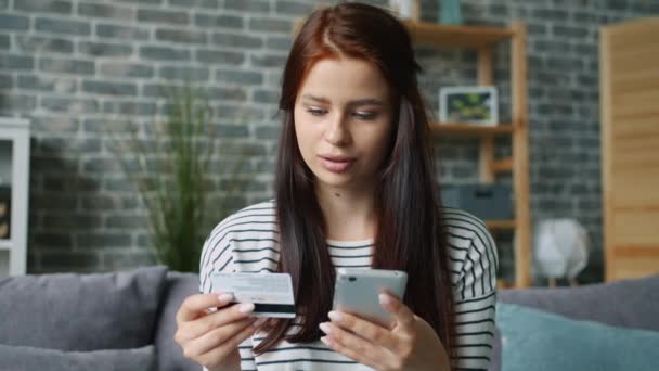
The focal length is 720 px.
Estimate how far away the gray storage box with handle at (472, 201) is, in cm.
352.9
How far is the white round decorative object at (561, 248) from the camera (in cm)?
366.8
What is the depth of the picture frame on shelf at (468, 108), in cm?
366.6
